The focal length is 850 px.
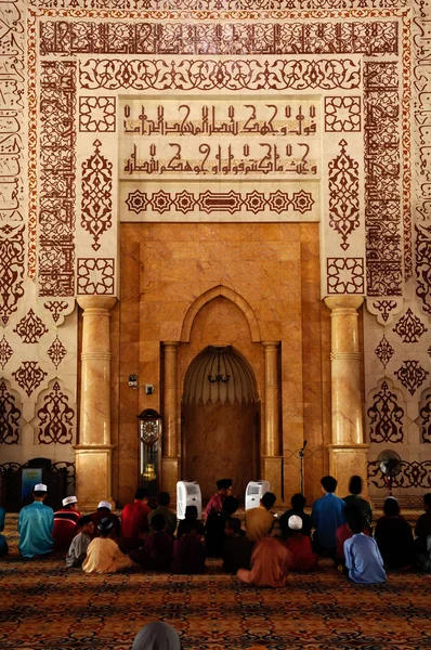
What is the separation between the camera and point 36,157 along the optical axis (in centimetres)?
1191

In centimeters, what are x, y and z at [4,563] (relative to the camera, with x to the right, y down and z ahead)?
(-178, 201, 719)

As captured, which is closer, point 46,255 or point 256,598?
point 256,598

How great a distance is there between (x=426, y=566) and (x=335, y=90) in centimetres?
740

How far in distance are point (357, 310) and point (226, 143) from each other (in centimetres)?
299

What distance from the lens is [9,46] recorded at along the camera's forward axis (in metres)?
12.1

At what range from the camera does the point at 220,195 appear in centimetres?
1205

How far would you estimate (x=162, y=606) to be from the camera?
215 inches

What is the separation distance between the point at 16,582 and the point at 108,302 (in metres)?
5.79

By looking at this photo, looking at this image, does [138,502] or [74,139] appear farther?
[74,139]

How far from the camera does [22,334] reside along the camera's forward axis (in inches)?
460

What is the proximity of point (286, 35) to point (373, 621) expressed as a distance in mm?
9173

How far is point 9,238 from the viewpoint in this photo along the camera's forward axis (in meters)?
11.8

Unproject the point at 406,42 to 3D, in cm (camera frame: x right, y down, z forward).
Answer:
(271, -400, 1210)

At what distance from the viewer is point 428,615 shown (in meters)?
5.12

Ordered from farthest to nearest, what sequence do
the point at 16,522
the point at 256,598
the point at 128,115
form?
the point at 128,115 → the point at 16,522 → the point at 256,598

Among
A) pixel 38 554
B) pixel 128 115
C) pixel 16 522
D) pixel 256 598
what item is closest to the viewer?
pixel 256 598

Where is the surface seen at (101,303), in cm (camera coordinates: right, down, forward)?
(-156, -29, 1163)

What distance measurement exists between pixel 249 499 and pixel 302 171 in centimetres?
495

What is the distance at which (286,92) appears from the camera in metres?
12.0

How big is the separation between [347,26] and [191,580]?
8591 millimetres

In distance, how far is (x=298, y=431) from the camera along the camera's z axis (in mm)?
11672
